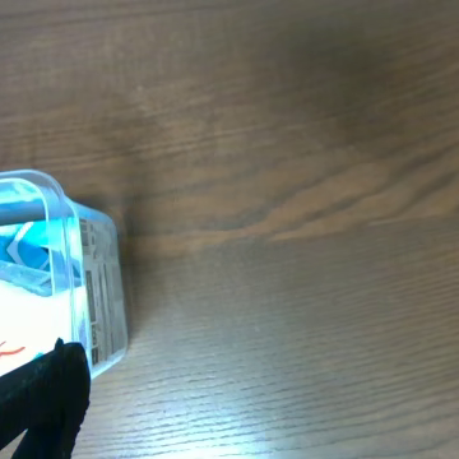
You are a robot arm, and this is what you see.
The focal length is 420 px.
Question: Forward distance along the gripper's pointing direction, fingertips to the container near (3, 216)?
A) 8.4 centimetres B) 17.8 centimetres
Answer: B

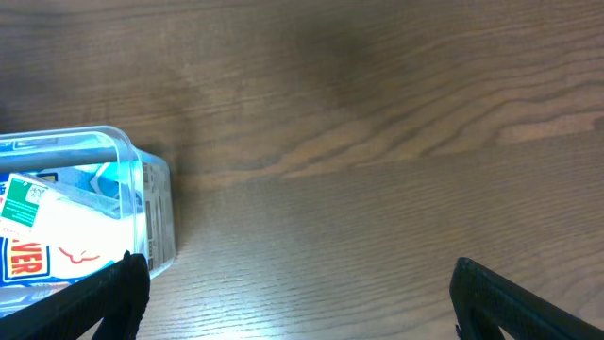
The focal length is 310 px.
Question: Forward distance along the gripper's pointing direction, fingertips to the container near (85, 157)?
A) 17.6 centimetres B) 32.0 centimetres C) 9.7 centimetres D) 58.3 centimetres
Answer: A

